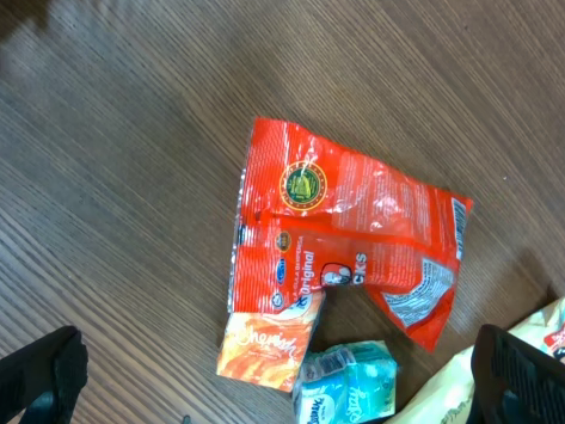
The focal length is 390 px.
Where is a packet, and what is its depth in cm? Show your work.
Pixel: (344, 225)
Edge pixels: (237, 212), (461, 255)
Size in pixels = √((461 − 237)² + (255 − 212)²) = 228 px
True size ≈ 14.1 cm
Depth = focal length × true size / size in pixels = 390 × 14.1 / 228 = 24.1 cm
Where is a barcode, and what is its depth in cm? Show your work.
Pixel: (411, 305)
Edge pixels: (394, 313), (447, 268)
Size in pixels = √((447 − 394)² + (313 − 268)²) = 70 px
True size ≈ 4.1 cm
Depth = focal length × true size / size in pixels = 390 × 4.1 / 70 = 22.8 cm
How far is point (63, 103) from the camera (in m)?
0.228
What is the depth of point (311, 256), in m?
0.216
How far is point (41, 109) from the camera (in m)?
0.226
